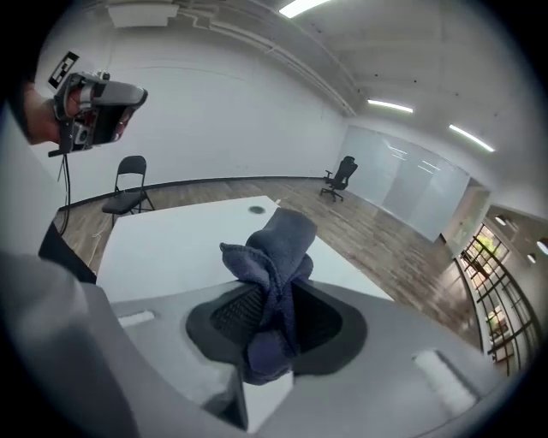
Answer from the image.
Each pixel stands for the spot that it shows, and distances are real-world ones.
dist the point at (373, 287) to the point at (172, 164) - 285.8 centimeters.
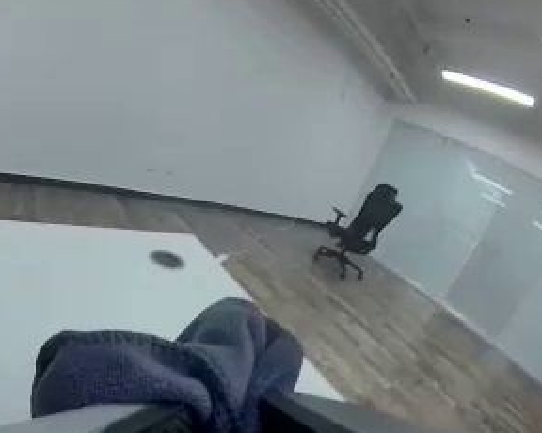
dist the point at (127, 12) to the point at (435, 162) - 431.2 centimeters.
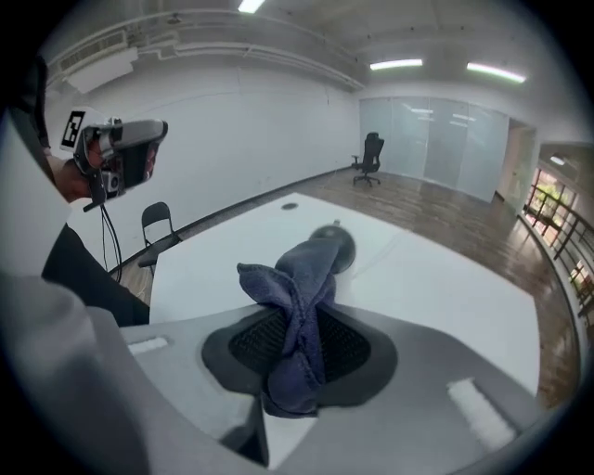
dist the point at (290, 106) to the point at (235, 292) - 345.2 centimeters.
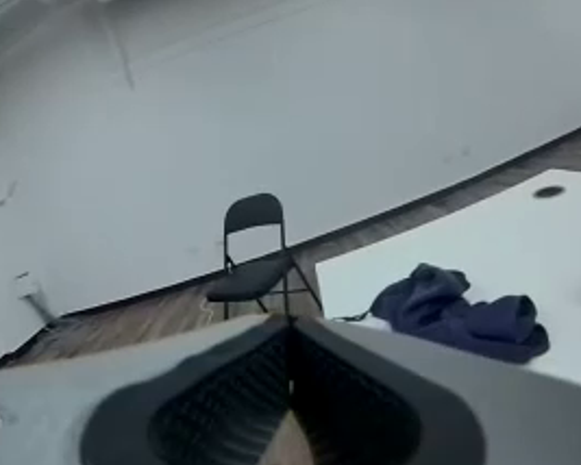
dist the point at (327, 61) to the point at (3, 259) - 349.2 centimeters.
